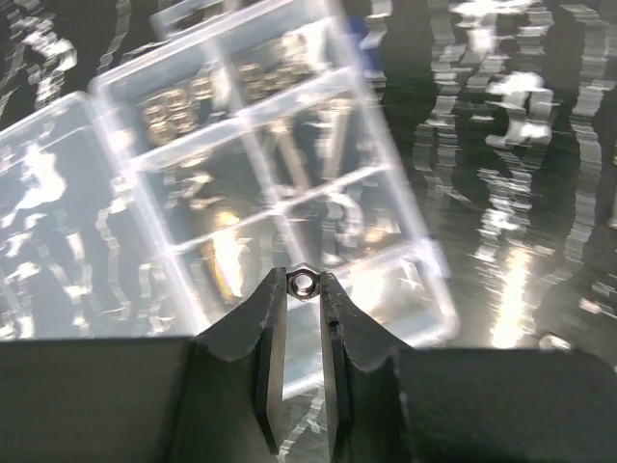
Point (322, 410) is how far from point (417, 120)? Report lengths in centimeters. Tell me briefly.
The distance separating point (417, 120) and point (322, 410) is roughly 19.9 centimeters.
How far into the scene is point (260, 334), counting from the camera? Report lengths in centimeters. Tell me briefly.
The camera's distance to point (260, 334) comes out to 8.5 centimeters.
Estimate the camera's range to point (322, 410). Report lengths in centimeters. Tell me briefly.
Looking through the camera, point (322, 410) is about 25.3 centimeters away.
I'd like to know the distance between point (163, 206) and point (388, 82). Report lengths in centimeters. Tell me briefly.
Going straight from point (163, 206) to point (388, 82) covers 16.1 centimeters.
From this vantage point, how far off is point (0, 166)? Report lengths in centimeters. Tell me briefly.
The distance between the lens and point (0, 166) is 23.9 centimeters.
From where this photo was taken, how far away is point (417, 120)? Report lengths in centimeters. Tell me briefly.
The distance from the camera to point (417, 120) is 23.1 centimeters.
